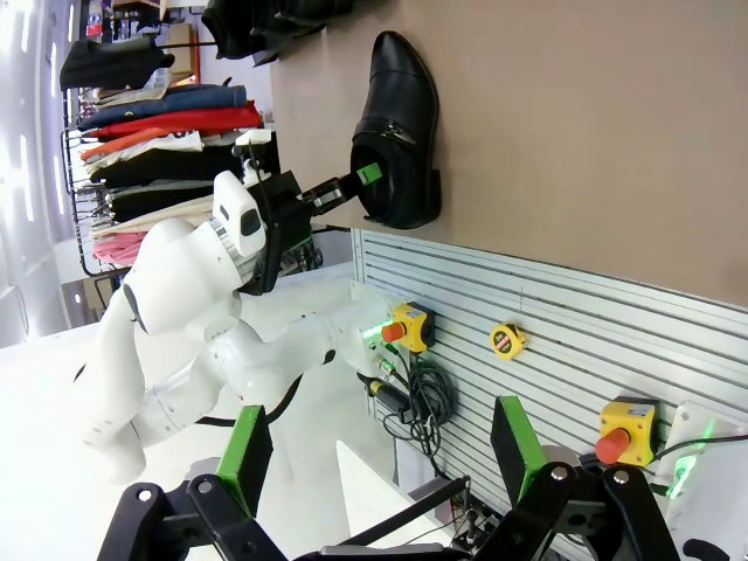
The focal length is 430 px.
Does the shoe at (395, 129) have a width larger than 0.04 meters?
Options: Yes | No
Yes
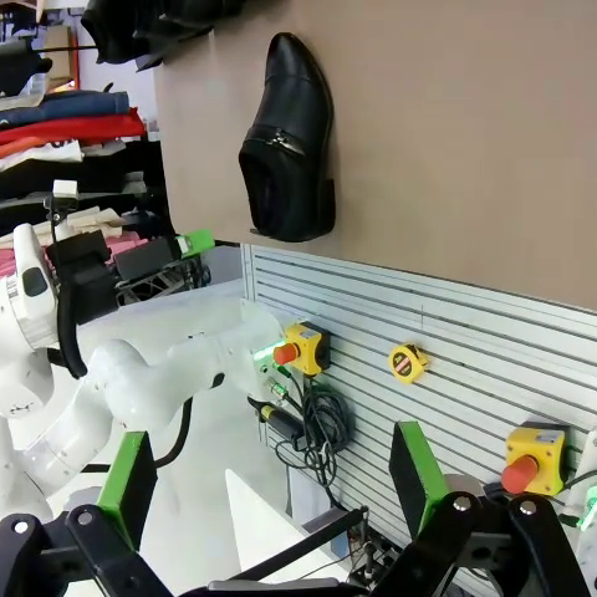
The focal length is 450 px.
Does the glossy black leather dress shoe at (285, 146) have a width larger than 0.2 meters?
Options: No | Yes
No
